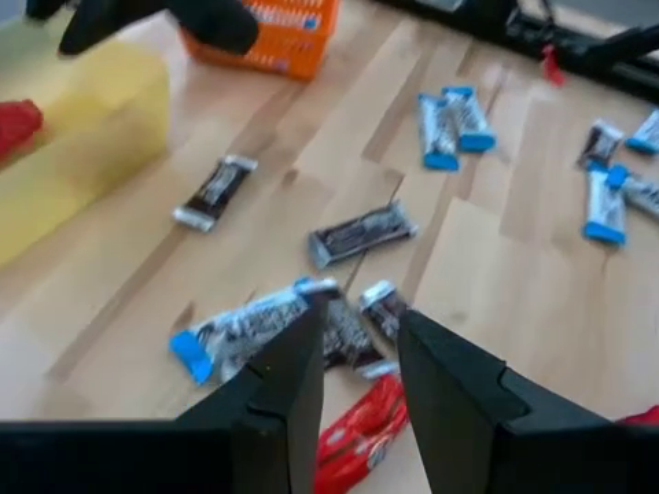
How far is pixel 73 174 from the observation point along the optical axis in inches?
11.20

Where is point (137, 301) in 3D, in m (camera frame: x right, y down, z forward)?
(-0.121, 0.034, 0.277)

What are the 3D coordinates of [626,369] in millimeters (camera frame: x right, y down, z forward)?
(203, 84, 303)

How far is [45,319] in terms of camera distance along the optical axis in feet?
0.858

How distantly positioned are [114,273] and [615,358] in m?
0.343

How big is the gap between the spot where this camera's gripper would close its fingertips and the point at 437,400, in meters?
0.032

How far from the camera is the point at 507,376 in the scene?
72 millimetres

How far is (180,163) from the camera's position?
351 millimetres

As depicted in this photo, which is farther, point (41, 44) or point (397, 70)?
point (397, 70)

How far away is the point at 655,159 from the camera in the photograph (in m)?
0.454

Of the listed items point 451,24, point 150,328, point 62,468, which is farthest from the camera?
point 451,24

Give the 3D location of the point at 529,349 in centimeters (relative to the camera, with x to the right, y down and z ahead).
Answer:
(13.5, 6.9, 30.1)

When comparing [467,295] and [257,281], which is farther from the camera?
[467,295]

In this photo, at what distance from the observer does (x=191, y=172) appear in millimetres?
347

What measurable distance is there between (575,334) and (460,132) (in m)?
0.202

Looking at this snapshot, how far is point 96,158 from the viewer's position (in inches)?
11.58

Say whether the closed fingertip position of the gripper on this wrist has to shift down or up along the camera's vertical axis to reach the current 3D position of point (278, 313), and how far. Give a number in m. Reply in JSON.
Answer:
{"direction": "down", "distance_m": 0.021}

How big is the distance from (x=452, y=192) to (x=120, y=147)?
0.858 feet

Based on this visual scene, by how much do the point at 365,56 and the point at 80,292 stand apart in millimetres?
371

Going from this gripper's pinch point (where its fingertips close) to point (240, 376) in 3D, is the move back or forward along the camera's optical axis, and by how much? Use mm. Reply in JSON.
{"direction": "back", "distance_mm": 39}

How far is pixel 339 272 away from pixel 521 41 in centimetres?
40.6

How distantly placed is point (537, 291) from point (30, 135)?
0.396m

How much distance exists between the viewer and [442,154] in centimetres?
39.8

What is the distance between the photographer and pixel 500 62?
0.522 m

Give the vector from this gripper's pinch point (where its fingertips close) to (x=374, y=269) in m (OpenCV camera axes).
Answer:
(0.023, -0.004, 0.211)

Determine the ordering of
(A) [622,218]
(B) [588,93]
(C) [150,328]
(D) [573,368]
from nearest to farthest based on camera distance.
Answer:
1. (C) [150,328]
2. (D) [573,368]
3. (A) [622,218]
4. (B) [588,93]

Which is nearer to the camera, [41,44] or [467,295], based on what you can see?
[467,295]
